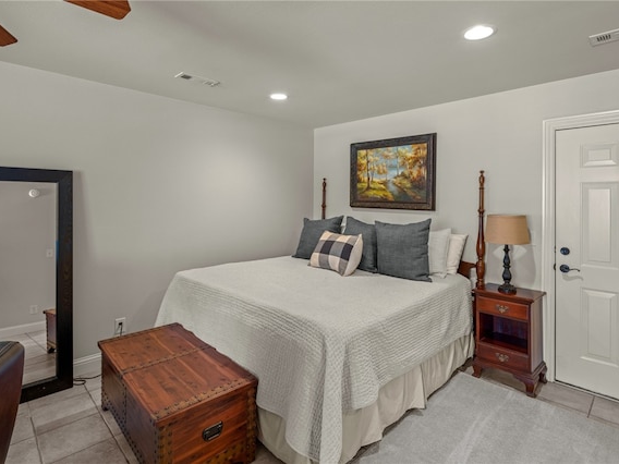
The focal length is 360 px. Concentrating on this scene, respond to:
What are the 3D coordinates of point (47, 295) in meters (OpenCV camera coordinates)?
(-1.99, 0.49, 2.82)

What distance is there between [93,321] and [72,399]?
2.00 feet

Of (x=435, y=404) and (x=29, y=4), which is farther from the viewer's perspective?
(x=435, y=404)

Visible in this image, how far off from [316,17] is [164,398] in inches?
82.3

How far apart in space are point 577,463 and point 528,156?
2.18 metres

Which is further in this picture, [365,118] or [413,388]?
[365,118]

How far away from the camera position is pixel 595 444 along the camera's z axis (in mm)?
2029

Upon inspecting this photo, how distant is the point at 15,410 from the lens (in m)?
1.02

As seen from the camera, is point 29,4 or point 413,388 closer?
point 29,4

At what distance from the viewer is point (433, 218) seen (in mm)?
3542

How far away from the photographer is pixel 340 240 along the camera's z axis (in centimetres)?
332

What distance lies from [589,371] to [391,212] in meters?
2.18

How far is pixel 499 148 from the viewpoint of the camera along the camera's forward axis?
10.0 feet

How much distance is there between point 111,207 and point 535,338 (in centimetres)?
359

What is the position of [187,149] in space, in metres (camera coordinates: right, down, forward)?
(-1.18, -0.81, 3.56)

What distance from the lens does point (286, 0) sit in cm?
172

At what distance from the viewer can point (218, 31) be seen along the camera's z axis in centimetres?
205

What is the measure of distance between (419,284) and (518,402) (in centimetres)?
106

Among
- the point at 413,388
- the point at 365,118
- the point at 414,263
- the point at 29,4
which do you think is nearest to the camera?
the point at 29,4

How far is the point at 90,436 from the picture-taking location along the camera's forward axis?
224 cm

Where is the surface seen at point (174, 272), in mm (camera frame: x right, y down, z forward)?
(-1292, 395, 3508)

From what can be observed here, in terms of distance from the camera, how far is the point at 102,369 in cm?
251

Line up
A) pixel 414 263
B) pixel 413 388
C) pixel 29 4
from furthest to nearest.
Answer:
pixel 414 263 > pixel 413 388 > pixel 29 4
